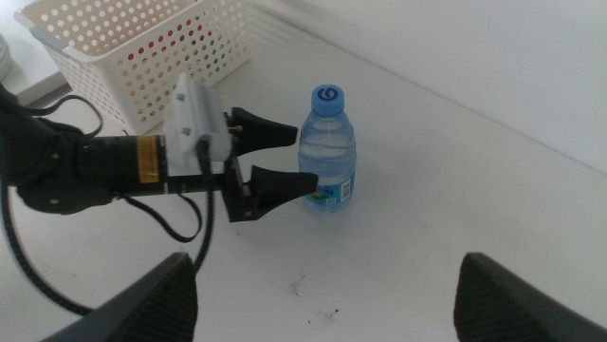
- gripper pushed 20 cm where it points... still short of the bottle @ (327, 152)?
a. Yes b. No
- a
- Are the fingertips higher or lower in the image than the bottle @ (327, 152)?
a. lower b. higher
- a
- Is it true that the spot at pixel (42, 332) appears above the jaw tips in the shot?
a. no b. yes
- a
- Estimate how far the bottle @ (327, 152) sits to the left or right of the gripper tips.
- right 1.6 cm
